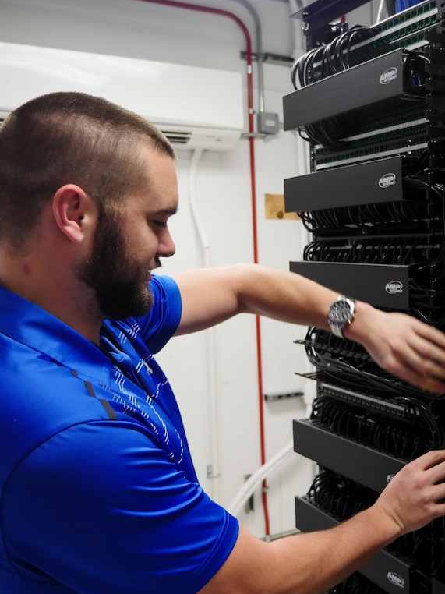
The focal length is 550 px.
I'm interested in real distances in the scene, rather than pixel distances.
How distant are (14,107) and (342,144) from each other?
4.40 ft

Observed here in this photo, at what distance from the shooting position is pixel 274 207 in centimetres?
268

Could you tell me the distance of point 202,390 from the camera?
2550 mm

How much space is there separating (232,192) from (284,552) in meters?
1.98

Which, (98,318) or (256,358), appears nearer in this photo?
(98,318)

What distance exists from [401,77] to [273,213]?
1.75 meters

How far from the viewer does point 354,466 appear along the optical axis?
43.8 inches

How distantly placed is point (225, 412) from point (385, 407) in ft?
5.20

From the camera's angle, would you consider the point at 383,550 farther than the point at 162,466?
Yes

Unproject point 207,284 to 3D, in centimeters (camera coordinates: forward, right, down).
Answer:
(125, -3, -3)

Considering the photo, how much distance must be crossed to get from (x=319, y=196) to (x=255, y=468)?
1.85m

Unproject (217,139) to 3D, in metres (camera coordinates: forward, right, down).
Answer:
(2.37, -0.02, -0.67)

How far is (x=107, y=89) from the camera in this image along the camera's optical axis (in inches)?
83.9

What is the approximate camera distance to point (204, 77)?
2.27 meters

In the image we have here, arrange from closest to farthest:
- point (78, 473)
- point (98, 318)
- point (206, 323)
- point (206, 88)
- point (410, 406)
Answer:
point (78, 473) < point (98, 318) < point (410, 406) < point (206, 323) < point (206, 88)

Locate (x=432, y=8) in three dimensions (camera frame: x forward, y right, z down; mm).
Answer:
(960, 363, -498)

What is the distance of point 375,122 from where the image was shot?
1.12 m

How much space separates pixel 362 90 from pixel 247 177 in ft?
5.31

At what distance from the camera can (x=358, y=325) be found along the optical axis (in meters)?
1.02

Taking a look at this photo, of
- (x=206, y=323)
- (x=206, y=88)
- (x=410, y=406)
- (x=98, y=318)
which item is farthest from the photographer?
(x=206, y=88)

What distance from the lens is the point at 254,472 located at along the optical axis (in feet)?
8.79

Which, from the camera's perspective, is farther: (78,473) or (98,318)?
(98,318)

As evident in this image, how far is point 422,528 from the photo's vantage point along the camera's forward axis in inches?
39.9
